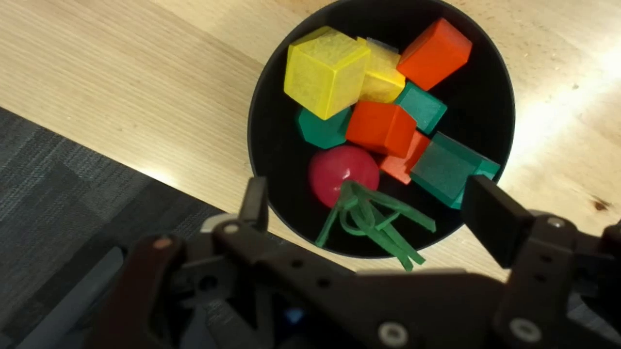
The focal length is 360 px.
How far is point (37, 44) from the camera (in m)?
0.280
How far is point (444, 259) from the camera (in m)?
0.322
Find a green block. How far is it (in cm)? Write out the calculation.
Position in the image: (449, 167)
Edges: (436, 198), (469, 148)
Apparent size = sqrt((469 - 436)**2 + (198 - 148)**2) = 60 px
Actual size ~ 3.9 cm
Distance from the camera = focal length * actual size / apparent size = 360 * 3.9 / 60 = 23.4 cm
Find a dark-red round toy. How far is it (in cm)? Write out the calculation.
Position in the image: (336, 172)
Edges: (310, 185), (374, 160)
Apparent size = sqrt((374 - 310)**2 + (185 - 160)**2) = 69 px
Actual size ~ 5.1 cm
Distance from the camera = focal length * actual size / apparent size = 360 * 5.1 / 69 = 26.6 cm
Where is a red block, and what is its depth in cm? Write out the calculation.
Position in the image: (380, 126)
Edges: (351, 117), (412, 137)
Apparent size = sqrt((412 - 351)**2 + (137 - 117)**2) = 64 px
Actual size ~ 4.2 cm
Distance from the camera = focal length * actual size / apparent size = 360 * 4.2 / 64 = 23.6 cm
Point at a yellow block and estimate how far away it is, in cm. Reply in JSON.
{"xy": [326, 72], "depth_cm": 20.2}
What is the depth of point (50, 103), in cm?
28.9
